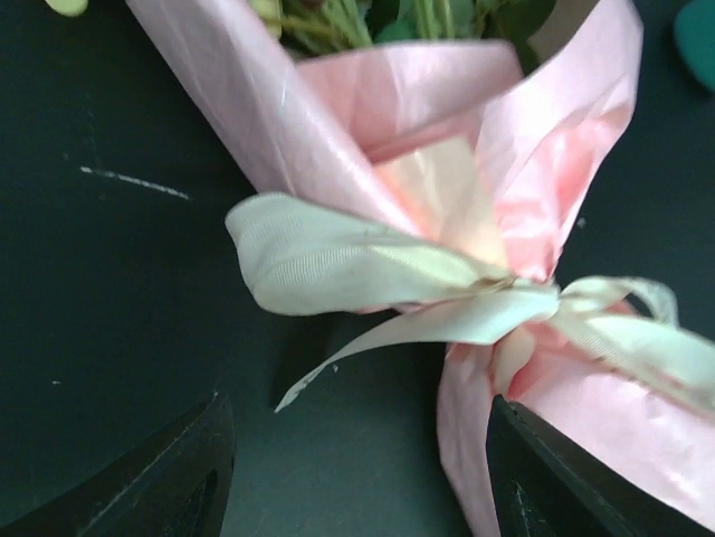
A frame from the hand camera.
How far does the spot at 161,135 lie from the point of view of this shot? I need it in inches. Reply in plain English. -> The z-distance from the camera to the spot at 161,135 is 7.4 inches.
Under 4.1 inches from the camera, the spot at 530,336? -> No.
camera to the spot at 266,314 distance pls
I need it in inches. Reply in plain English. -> The spot at 266,314 has a depth from the camera of 7.4 inches.
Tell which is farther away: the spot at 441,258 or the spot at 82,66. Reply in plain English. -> Of the spot at 441,258 and the spot at 82,66, the one farther from the camera is the spot at 82,66.
